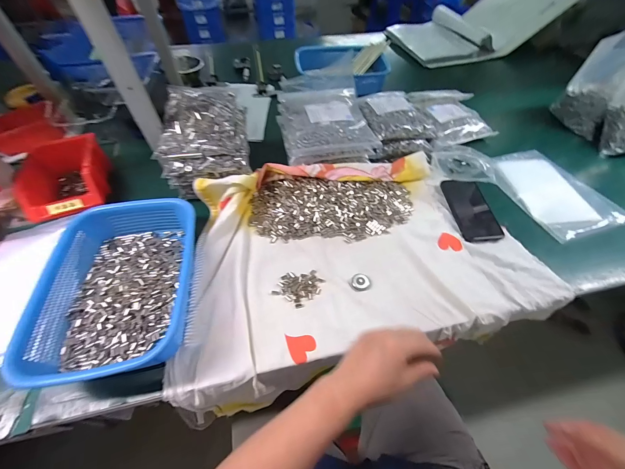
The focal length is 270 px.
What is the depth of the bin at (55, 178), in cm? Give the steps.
Edges: (13, 194), (110, 164)
True size across the view: about 20.8 cm
Size in pixels = sqrt((110 - 13)^2 + (194 - 164)^2) = 102 px
Depth = focal length * true size / size in pixels = 270 * 20.8 / 102 = 55.1 cm
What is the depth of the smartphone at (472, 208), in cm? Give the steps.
Edges: (456, 181), (486, 241)
True size across the view: about 14.3 cm
Size in pixels = sqrt((486 - 456)^2 + (241 - 181)^2) = 67 px
Depth = focal length * true size / size in pixels = 270 * 14.3 / 67 = 57.6 cm
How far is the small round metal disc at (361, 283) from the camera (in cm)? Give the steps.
Edges: (349, 282), (371, 282)
True size across the view: about 3.9 cm
Size in pixels = 371 - 349 = 22 px
Depth = focal length * true size / size in pixels = 270 * 3.9 / 22 = 47.9 cm
